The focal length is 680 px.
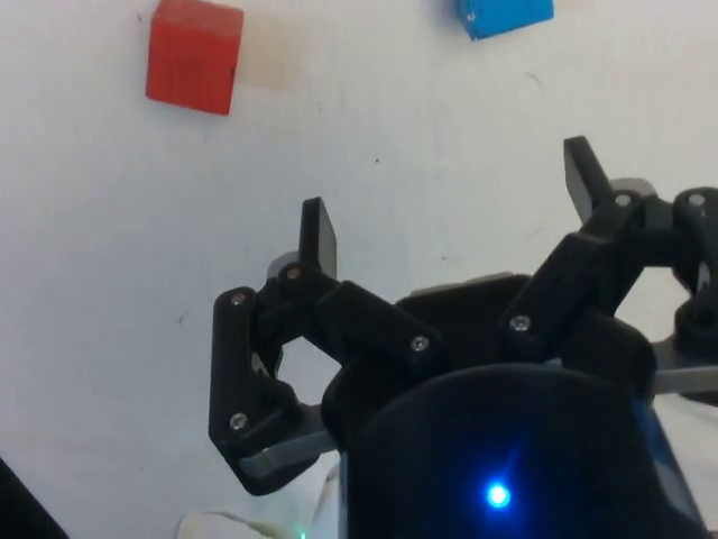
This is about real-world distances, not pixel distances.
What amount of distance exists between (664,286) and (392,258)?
0.788ft

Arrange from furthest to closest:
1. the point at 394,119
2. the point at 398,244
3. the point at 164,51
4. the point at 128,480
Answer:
the point at 128,480
the point at 398,244
the point at 394,119
the point at 164,51

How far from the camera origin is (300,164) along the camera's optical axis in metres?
0.49

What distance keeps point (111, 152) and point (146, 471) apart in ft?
1.20

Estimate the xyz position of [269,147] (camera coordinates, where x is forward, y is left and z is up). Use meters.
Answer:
(0.484, 0.065, 0.095)

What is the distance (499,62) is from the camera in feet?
1.50

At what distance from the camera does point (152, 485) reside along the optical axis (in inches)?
28.28

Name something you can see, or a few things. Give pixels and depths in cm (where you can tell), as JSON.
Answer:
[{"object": "red cube", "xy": [194, 54], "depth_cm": 39.0}, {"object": "blue cube", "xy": [505, 16]}]

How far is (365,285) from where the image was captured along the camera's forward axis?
569mm

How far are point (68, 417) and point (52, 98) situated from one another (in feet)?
1.05

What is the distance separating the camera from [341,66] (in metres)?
0.45

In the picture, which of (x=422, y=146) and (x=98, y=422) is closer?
(x=422, y=146)

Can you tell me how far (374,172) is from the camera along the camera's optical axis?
50.2 centimetres

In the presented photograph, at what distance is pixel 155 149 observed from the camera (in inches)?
18.87

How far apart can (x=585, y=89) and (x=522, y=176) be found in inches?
2.95

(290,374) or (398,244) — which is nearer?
(398,244)

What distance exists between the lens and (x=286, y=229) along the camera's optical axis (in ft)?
1.73

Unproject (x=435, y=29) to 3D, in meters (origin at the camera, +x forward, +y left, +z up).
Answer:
(0.440, -0.048, 0.161)
